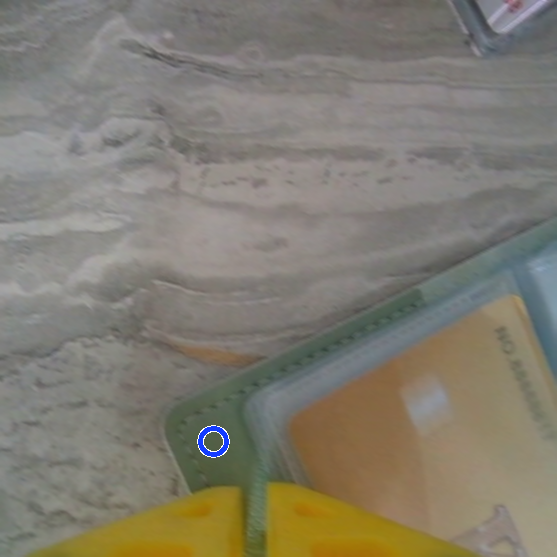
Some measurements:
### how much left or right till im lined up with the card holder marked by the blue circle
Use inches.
left by 0.3

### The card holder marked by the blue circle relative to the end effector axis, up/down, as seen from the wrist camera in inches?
up by 0.4

